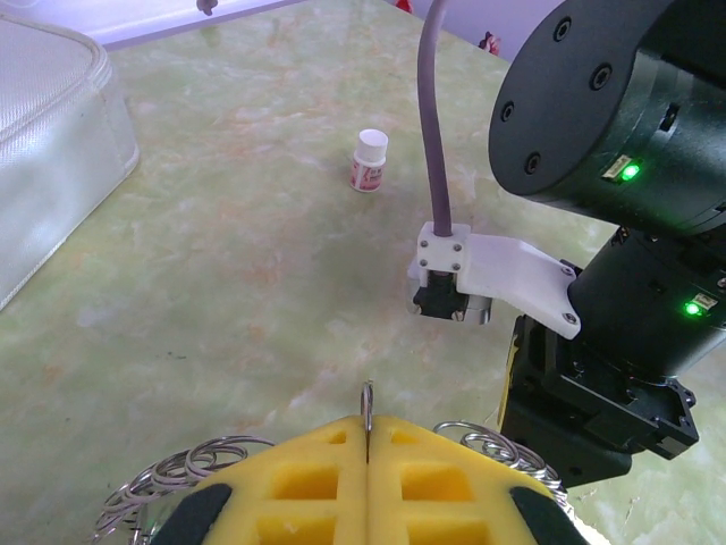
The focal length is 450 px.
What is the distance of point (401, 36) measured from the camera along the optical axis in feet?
2.109

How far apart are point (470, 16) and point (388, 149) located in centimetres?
39.5

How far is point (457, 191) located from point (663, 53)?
0.336 meters

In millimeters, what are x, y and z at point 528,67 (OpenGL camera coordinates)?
(52, 64, -139)

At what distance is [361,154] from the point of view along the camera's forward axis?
386 millimetres

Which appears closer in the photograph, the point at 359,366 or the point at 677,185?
the point at 677,185

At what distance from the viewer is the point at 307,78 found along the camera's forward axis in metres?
0.528

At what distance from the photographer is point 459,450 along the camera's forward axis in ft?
0.246

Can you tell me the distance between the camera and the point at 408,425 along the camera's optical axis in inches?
3.35

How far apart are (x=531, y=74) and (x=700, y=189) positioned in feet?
0.189

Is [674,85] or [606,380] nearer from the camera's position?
[674,85]

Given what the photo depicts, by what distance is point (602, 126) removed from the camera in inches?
4.18

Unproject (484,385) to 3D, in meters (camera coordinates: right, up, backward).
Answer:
(0.083, -0.078, -0.305)

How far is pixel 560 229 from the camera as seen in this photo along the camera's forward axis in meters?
0.422

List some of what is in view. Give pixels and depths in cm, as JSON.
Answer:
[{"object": "white-capped bottle", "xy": [369, 159], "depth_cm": 38.6}]

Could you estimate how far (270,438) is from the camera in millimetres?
261

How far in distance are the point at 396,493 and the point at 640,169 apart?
3.96 inches

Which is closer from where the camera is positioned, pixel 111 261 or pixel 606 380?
pixel 606 380
